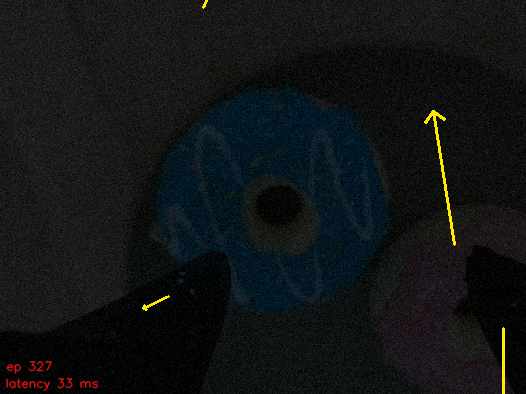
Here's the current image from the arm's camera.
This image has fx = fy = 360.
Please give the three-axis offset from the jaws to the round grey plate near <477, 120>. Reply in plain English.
To land the fingertips on the round grey plate near <477, 120>, translate the gripper 0.053 m right, 0.035 m up and 0.044 m forward.
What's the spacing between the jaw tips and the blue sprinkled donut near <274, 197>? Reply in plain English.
The straight-line distance between the gripper tips and the blue sprinkled donut near <274, 197> is 0.035 m.
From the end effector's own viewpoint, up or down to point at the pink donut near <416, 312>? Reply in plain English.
To line up on the pink donut near <416, 312>, the camera view shows the gripper should go down.
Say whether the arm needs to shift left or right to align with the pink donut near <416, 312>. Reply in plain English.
With the gripper as reference, the pink donut near <416, 312> sits to the right.
